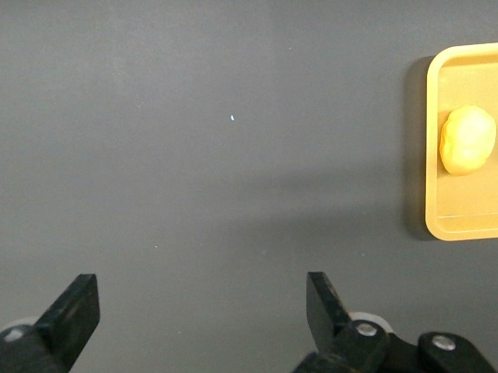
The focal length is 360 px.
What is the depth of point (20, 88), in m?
0.493
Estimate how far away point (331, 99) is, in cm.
49.3
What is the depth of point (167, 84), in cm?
49.1
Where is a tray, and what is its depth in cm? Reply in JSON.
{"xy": [474, 205], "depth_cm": 51.3}
